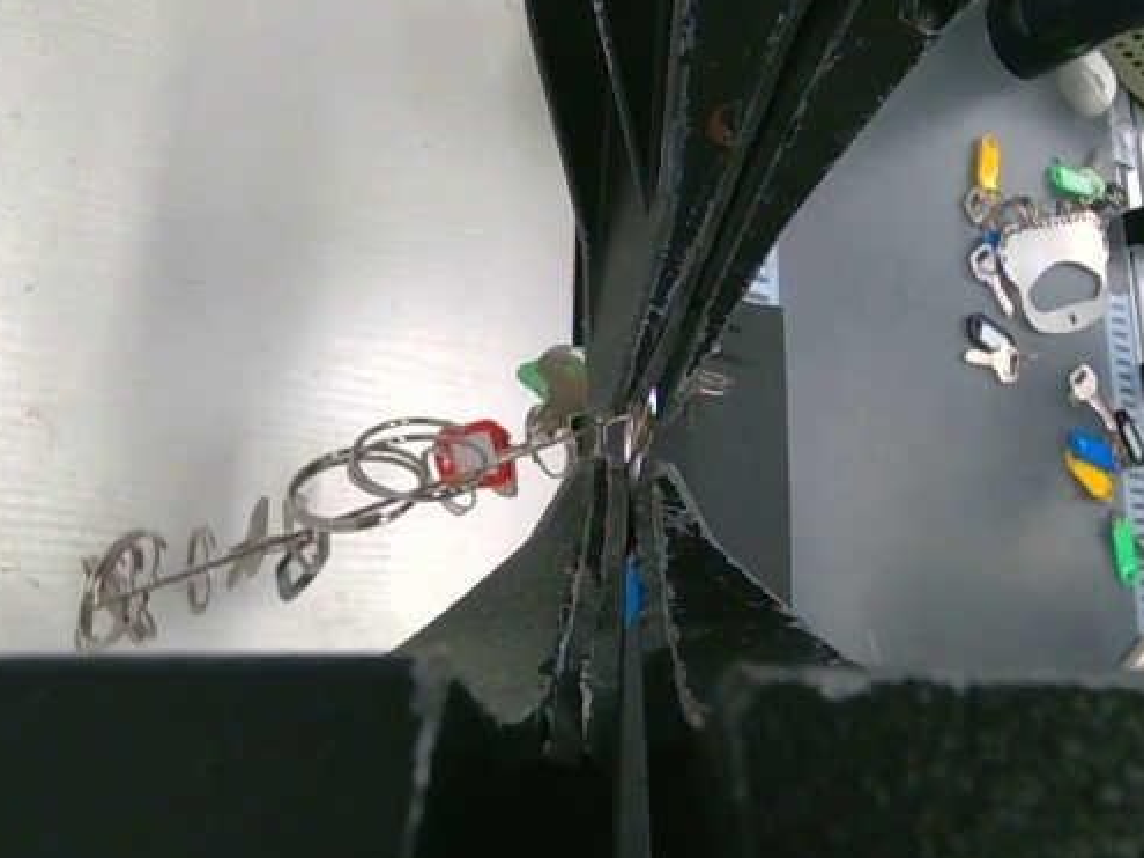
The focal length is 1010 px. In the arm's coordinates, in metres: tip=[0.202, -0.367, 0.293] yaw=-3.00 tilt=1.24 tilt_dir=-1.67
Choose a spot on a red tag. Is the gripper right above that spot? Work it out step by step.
Red tag: pixel (463, 456)
Spot straight below the gripper: (213, 583)
Gap right in the image ≈ 0.094 m
Gap up in the image ≈ 0.057 m
Image right, in the arm's axes = (cos(yaw), sin(yaw)) = (cos(-3.00), sin(-3.00)) = (-0.990, -0.141)
Image up, in the arm's axes = (-sin(yaw), cos(yaw)) = (0.141, -0.990)
Move = gap right × image right + gap up × image up = 0.094 × (-0.990, -0.141) + 0.057 × (0.141, -0.990) = (-0.085, -0.070) m
Target = tip + move = (0.202, -0.367) + (-0.085, -0.070) = (0.117, -0.437) m
Distance to move = √((-0.085)² + (-0.070)²) = 0.110 m
Lined up (within 0.02 m)? 0.110 ≥ 0.02, so no
